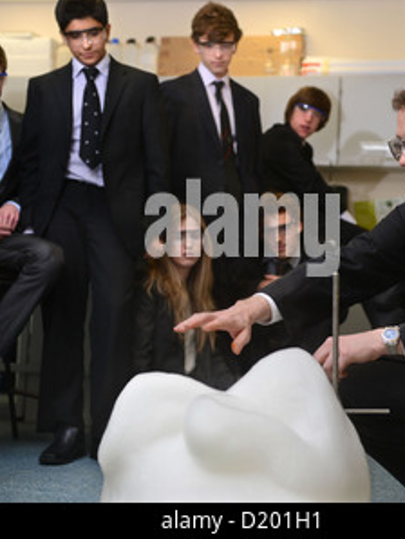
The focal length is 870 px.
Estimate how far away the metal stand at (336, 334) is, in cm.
136.3
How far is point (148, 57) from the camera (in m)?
5.371
